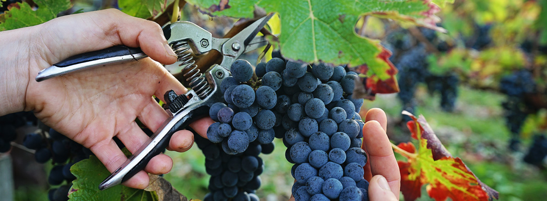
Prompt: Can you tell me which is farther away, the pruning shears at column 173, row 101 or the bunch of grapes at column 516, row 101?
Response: the bunch of grapes

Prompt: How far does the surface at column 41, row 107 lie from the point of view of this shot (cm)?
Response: roughly 29.2 cm

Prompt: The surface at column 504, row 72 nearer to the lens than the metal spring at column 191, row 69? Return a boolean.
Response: false

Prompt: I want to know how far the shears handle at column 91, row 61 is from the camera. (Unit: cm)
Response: roughly 26.5 cm

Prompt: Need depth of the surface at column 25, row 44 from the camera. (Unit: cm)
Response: roughly 28.3 cm

